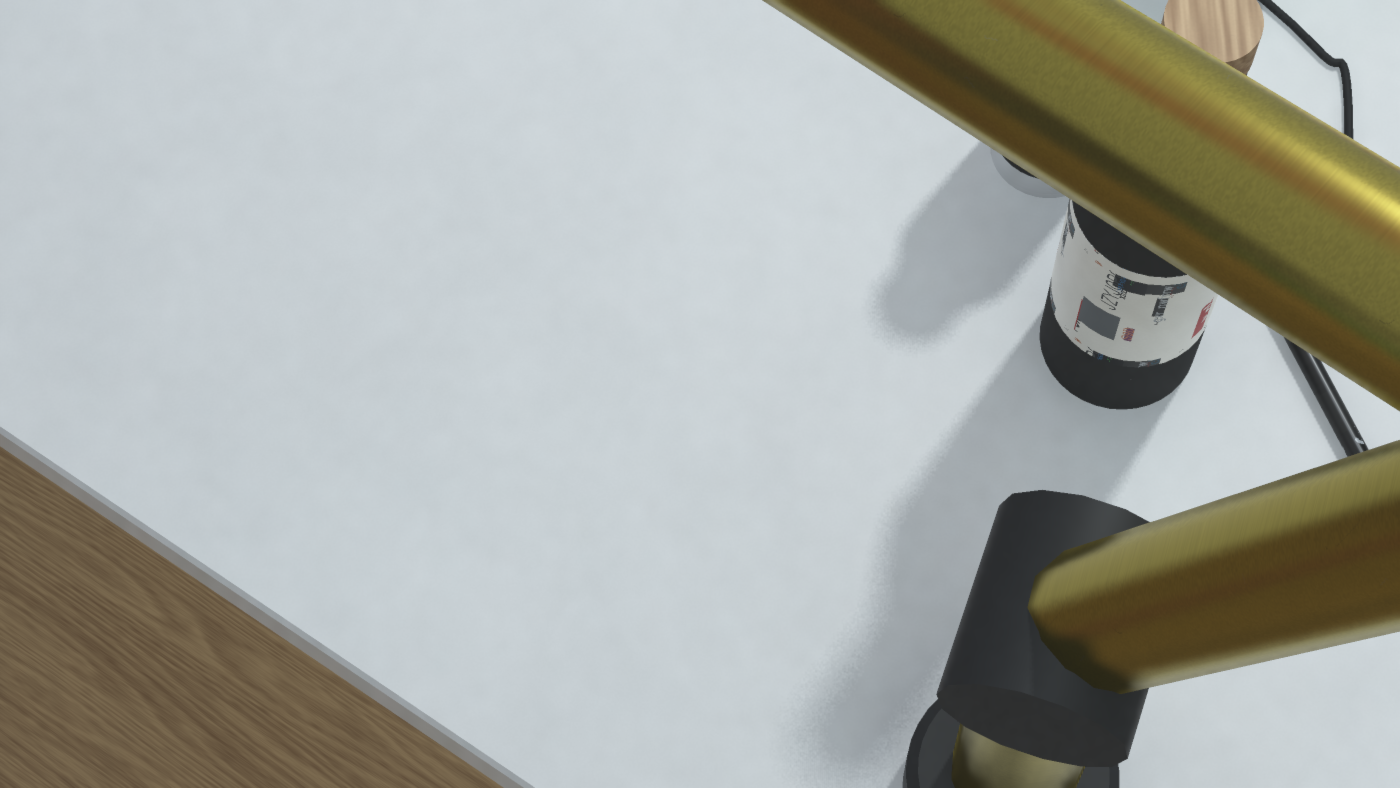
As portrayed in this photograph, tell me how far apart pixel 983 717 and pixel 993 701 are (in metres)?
0.018

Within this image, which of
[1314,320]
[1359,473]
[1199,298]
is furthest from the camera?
[1199,298]

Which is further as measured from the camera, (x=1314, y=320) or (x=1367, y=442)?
(x=1367, y=442)

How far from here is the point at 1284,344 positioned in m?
0.974

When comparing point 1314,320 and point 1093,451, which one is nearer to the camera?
point 1314,320

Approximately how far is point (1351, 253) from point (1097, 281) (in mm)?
357

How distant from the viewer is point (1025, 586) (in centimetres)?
71.0

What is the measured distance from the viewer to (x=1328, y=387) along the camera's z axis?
958 millimetres

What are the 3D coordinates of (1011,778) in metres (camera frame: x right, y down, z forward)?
(0.099, 0.122, 0.806)

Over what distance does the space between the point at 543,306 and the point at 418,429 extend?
0.069m

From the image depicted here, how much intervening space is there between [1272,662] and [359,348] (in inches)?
14.36

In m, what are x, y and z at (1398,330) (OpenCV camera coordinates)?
(0.143, -0.013, 0.520)

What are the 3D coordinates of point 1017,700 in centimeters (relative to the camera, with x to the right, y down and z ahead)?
(8.8, 8.5, 70.2)

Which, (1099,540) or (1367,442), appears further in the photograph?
(1367,442)

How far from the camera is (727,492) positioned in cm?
95.6

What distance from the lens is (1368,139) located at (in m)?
1.008

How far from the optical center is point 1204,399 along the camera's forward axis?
38.02 inches

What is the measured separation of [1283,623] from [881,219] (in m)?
0.415

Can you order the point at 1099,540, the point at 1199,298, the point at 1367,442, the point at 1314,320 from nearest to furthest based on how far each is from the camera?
1. the point at 1314,320
2. the point at 1099,540
3. the point at 1199,298
4. the point at 1367,442

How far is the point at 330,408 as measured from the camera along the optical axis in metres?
0.974

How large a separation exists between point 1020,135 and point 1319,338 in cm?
8.1

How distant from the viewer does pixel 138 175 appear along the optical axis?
1016 mm

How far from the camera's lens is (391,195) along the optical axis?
3.312ft
